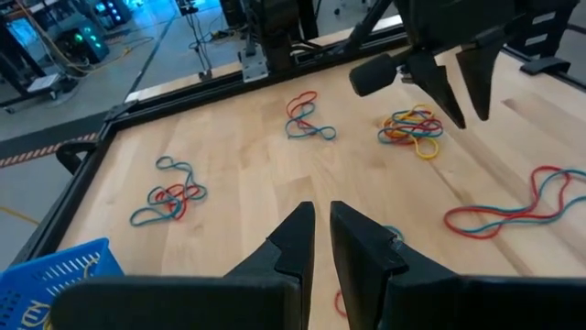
Q: How far must the jaws travel forward to reach the level of the blue basket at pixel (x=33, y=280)?
A: 14.7 centimetres
Q: Would the jaws have to travel up or down in the wrist-cam image to be aimed directly at the blue basket?
A: Down
Q: Is the blue basket leftward or rightward of the gripper?
A: Left
